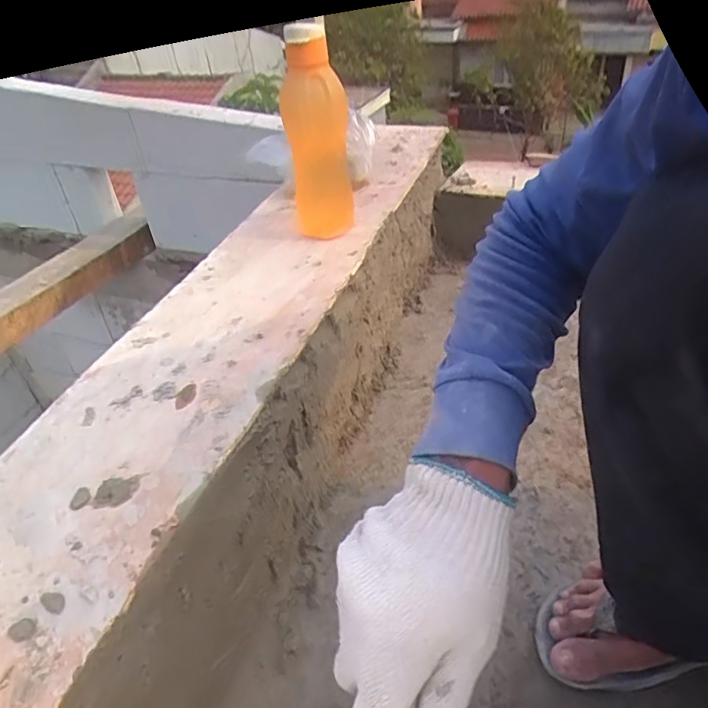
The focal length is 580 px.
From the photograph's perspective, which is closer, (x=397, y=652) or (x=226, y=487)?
(x=397, y=652)

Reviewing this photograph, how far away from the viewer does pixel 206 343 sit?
0.615 meters

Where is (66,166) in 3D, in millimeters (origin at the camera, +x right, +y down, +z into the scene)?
(-613, -400, 1244)

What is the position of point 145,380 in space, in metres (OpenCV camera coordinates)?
(-0.205, 0.026, 0.574)

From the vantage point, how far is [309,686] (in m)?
0.563

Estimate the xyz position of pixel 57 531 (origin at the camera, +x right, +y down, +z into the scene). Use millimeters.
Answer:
(-226, 135, 445)

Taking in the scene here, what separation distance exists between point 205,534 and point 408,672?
219 mm

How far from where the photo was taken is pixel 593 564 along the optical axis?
0.602 m

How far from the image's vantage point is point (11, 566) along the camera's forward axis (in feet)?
1.391

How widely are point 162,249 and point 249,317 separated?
84.3cm

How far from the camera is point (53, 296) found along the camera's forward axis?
1250 millimetres

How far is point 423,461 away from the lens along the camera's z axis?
377 mm

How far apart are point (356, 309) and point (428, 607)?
1.517 ft

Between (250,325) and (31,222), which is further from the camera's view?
(31,222)

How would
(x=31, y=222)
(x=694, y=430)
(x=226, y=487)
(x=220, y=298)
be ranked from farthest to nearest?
(x=31, y=222) > (x=220, y=298) > (x=226, y=487) > (x=694, y=430)

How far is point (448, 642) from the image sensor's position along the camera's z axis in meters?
0.329

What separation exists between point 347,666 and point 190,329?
39.6 centimetres

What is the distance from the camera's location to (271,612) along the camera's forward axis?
60.3 centimetres

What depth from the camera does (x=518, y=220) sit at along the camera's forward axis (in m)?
0.435

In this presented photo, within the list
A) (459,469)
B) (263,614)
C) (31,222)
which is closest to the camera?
(459,469)

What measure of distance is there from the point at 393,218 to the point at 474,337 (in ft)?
1.561

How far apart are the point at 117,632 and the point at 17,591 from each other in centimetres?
8.3

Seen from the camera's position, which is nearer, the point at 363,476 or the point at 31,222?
the point at 363,476
